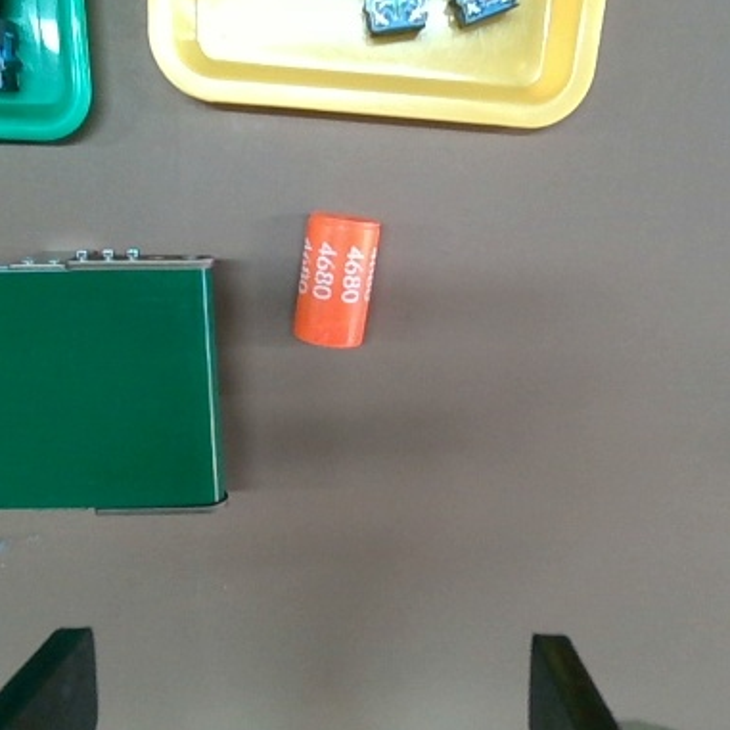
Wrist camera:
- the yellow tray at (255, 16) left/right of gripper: left
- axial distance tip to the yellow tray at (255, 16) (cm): 31.8
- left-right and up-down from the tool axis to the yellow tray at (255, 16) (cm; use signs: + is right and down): [-5.5, -24.9]
